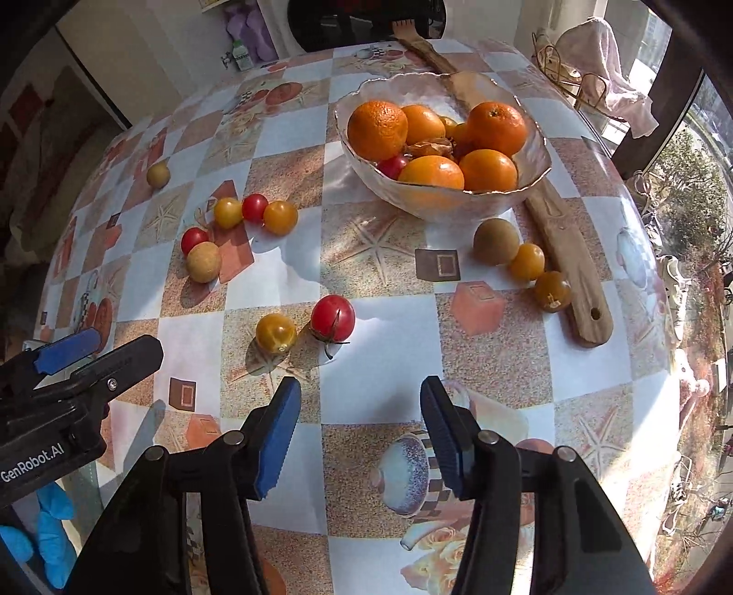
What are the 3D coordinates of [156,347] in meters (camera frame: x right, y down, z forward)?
(-0.102, 0.017, 0.115)

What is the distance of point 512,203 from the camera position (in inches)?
4.76

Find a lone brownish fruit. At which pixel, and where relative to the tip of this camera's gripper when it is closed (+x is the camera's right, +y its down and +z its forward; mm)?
[158,175], offset (-198, -171, 71)

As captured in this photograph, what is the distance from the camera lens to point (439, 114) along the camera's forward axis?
0.17m

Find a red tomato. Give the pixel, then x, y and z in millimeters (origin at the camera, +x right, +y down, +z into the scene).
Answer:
[333,319], at (-12, 3, 130)

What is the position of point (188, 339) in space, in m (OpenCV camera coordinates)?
(-0.112, 0.018, 0.161)

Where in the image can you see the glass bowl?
(536, 156)

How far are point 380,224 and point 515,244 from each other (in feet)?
0.26

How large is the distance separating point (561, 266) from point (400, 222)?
10.2cm

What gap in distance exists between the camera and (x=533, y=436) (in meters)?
0.12

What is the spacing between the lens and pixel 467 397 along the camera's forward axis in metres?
0.13

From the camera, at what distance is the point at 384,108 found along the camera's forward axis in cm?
12.0

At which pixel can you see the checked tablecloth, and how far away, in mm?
[376, 321], 148 mm

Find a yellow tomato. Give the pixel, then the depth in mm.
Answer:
[276, 333], 135 mm

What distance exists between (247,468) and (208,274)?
12.8cm

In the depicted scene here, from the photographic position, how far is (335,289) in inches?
6.12

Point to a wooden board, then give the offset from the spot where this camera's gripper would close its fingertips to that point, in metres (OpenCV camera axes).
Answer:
(568, 256), offset (0.123, -0.070, 0.002)

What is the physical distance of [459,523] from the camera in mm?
110

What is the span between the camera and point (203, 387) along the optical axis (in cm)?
15.0

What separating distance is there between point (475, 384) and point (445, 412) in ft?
0.17

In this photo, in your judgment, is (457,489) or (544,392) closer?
(457,489)

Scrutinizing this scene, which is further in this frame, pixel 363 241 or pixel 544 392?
pixel 363 241

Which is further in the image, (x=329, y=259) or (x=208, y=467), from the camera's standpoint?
(x=329, y=259)
